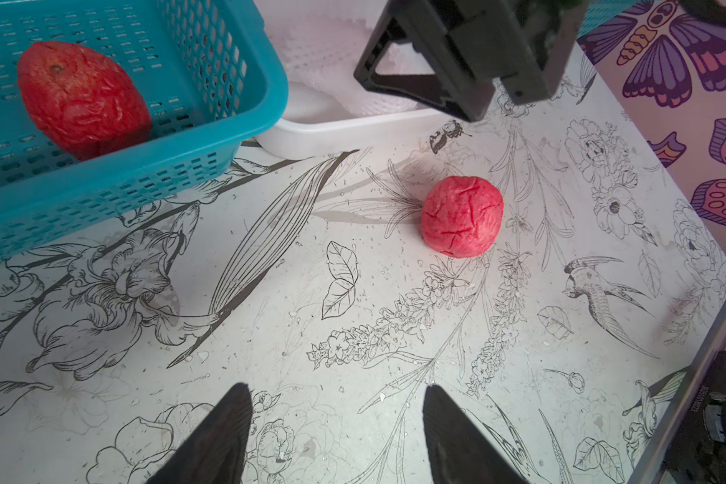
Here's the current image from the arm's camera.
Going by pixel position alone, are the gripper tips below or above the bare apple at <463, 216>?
In the photo, the gripper tips are below the bare apple at <463, 216>.
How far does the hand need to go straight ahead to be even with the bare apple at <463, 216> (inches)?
That'd be 6.1 inches.
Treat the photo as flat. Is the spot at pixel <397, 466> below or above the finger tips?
In the photo, the spot at pixel <397, 466> is below the finger tips.
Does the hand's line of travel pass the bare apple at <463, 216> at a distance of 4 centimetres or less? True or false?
False.
